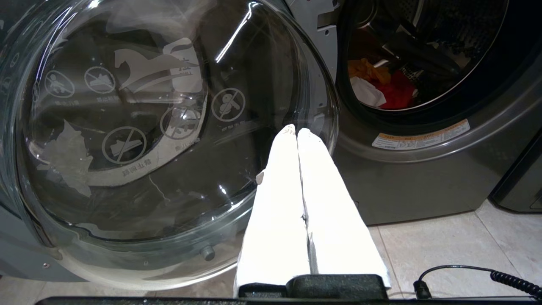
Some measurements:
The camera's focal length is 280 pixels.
### Ranking the point at (441, 154) and the point at (385, 211) by distance from the camera, which comes out farther?
The point at (385, 211).

### Ranking the point at (419, 214) and the point at (379, 128) by distance from the camera, which comes out farther?
The point at (419, 214).

### Ranking the point at (520, 67) and the point at (431, 64) by distance from the camera, which comes out farther?
The point at (431, 64).

### How far away from the viewer does the point at (410, 231) sit?
~86 cm.

